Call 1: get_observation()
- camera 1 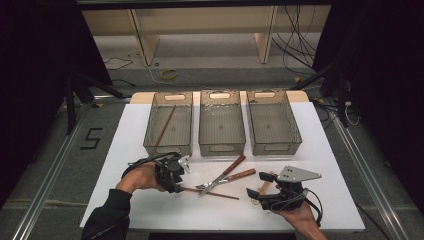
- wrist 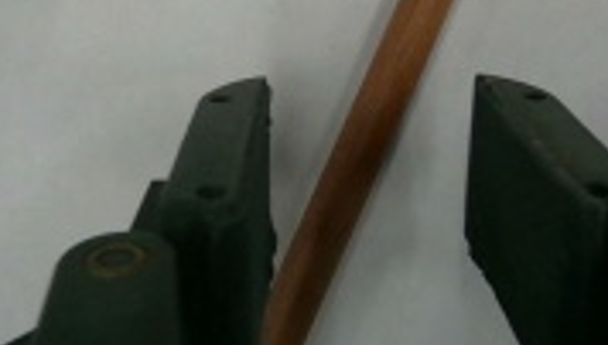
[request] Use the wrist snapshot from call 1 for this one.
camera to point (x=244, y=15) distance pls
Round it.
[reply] 12 cm
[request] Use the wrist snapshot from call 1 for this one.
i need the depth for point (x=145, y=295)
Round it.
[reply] 6 cm
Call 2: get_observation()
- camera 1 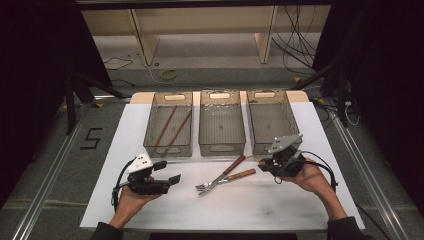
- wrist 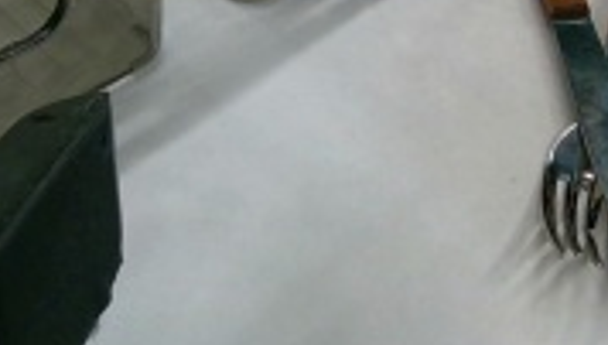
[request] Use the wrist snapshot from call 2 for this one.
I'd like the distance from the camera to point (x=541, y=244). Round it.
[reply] 20 cm
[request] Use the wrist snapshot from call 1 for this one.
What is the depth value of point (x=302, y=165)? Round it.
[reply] 12 cm
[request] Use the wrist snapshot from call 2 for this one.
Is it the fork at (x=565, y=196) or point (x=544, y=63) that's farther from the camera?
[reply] point (x=544, y=63)
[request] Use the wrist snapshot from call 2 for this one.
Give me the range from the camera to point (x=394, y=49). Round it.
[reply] 23 cm
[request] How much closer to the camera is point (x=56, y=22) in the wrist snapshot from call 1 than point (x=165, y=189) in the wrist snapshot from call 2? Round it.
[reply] 7 cm
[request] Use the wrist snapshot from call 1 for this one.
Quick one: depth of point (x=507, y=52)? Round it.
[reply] 12 cm
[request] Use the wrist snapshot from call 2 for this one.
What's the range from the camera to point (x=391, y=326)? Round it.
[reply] 18 cm
